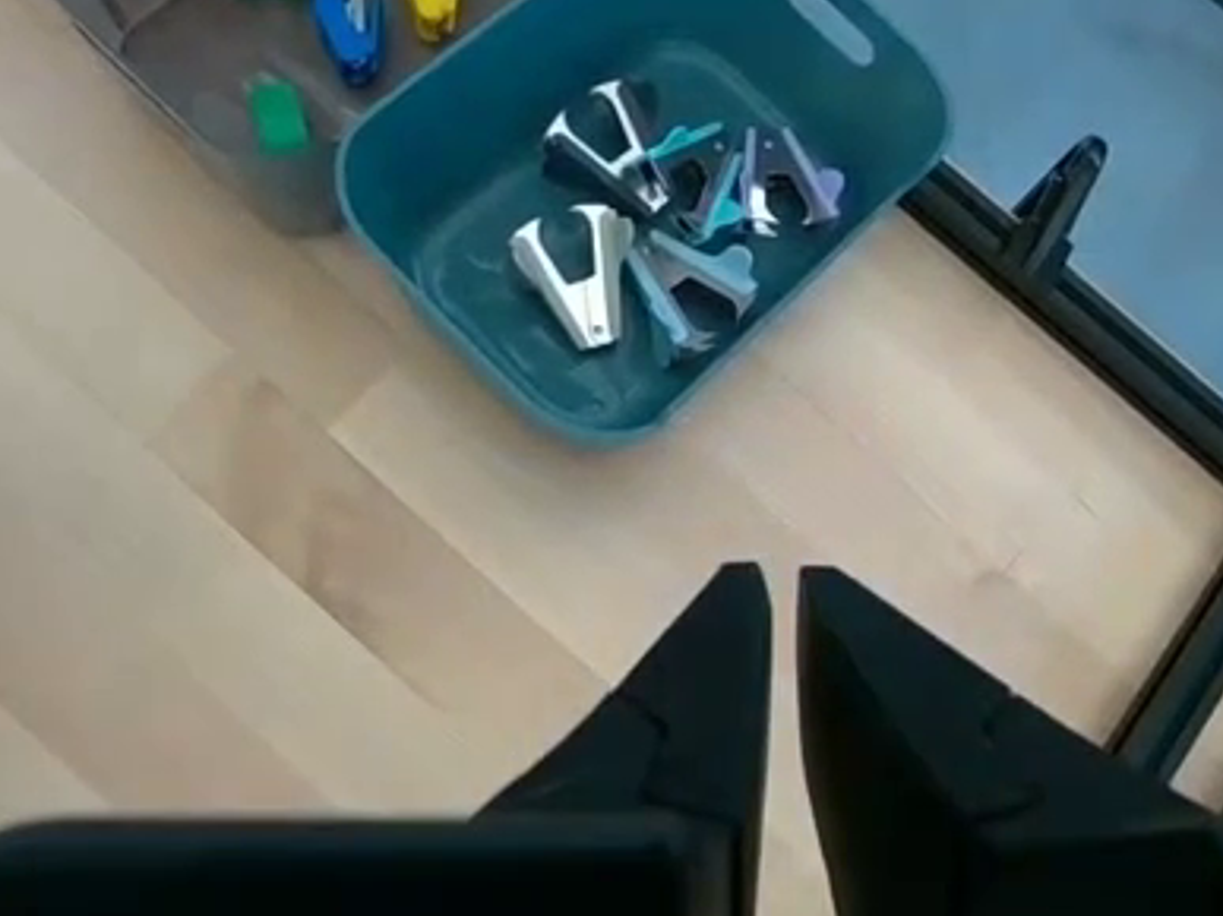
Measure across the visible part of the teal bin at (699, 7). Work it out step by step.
Real size ≈ 15.4 cm
Opposite edges: (505, 12), (786, 303)
Size in the image = √((786 − 505)² + (303 − 12)²) = 405 px
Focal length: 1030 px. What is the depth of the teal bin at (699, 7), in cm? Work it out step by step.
Distance = focal length × real size ÷ size in the image = 1030 × 15.4 ÷ 405 = 39.2 cm
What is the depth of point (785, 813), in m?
0.385
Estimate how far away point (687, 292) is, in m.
0.416
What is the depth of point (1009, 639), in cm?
41.8
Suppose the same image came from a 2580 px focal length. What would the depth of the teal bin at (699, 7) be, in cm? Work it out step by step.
Distance = focal length × real size ÷ size in the image = 2580 × 15.4 ÷ 405 = 98.1 cm
